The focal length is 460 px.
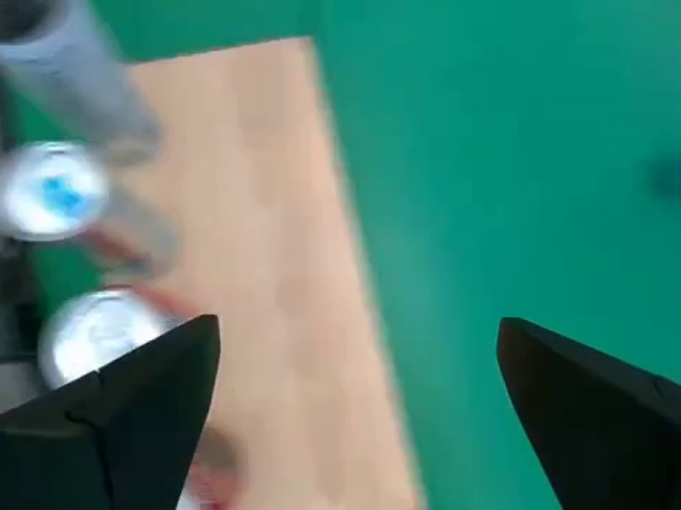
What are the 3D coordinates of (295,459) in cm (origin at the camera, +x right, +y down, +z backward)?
(-3.3, 15.1, -33.6)

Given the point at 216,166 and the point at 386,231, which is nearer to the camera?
the point at 216,166

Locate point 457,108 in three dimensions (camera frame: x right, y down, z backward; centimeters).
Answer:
(11.3, -14.2, -45.3)

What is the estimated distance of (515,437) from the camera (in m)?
0.399

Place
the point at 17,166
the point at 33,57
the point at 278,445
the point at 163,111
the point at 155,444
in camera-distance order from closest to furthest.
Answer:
the point at 155,444, the point at 17,166, the point at 33,57, the point at 278,445, the point at 163,111

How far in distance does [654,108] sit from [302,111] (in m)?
0.355

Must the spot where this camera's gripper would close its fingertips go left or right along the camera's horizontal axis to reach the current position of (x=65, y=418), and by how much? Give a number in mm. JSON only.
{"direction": "left", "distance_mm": 40}

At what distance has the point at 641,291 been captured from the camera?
0.434m

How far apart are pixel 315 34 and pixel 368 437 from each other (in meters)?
0.374

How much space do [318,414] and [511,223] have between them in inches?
9.72

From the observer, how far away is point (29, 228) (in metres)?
0.218

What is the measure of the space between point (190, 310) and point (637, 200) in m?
0.421

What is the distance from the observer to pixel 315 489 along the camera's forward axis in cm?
33.4

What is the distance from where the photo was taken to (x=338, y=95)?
0.445 m

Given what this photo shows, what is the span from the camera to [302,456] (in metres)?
0.337

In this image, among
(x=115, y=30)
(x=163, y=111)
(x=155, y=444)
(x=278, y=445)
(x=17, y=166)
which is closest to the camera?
(x=155, y=444)

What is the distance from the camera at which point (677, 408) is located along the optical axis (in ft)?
0.218

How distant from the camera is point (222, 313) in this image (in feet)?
1.150

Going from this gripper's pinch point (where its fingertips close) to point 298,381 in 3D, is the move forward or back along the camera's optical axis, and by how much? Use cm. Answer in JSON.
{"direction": "forward", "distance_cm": 23.6}

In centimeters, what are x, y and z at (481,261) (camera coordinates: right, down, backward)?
(12.7, 0.6, -42.5)

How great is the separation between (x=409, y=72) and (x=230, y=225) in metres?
0.238

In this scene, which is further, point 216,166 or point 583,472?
point 216,166

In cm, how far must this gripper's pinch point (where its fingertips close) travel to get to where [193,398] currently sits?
4.1

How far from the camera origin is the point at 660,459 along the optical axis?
6.5 cm

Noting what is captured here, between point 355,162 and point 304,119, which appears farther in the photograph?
point 355,162

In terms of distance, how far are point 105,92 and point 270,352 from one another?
0.736 feet

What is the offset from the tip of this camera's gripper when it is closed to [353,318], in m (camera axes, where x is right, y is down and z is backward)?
(0.005, 0.030, -0.248)
